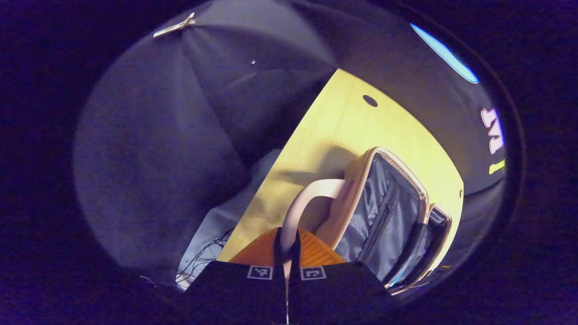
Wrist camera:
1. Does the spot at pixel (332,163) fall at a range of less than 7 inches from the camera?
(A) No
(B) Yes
(A)
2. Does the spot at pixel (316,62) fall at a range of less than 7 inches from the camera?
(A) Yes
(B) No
(B)
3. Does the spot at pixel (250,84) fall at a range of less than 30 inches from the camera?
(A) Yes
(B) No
(A)
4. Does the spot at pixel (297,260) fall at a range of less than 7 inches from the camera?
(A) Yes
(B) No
(A)
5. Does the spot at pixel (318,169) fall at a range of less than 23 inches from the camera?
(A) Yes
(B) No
(A)
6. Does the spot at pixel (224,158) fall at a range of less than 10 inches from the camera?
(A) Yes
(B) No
(B)
